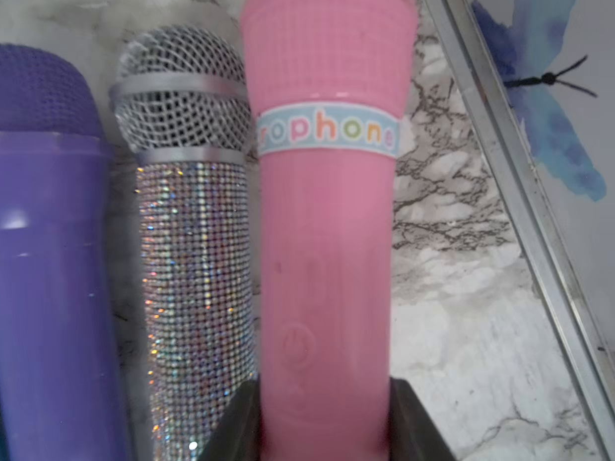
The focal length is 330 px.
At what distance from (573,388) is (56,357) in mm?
235

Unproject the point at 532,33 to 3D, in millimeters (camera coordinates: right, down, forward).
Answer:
(133, -109, 189)

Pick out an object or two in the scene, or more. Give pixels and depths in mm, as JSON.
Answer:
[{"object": "rhinestone-covered microphone", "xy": [197, 253], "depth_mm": 113}]

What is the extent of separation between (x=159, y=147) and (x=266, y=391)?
77 mm

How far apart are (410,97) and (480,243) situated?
7.8 centimetres

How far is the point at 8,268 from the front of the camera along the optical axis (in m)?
0.107

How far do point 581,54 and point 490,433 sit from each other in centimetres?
19.0

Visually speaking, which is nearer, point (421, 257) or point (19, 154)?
point (19, 154)

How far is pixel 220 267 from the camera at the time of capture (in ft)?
0.379

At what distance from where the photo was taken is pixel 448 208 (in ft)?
0.545

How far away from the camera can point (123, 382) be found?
149mm

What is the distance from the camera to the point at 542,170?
8.77 inches

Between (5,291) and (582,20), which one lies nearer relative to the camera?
(5,291)

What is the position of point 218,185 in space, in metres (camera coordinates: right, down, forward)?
(-0.030, -0.015, 0.115)

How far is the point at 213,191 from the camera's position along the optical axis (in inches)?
4.50

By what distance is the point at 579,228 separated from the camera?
8.47 inches

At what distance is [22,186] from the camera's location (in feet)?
0.337

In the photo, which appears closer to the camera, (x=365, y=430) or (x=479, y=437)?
(x=365, y=430)
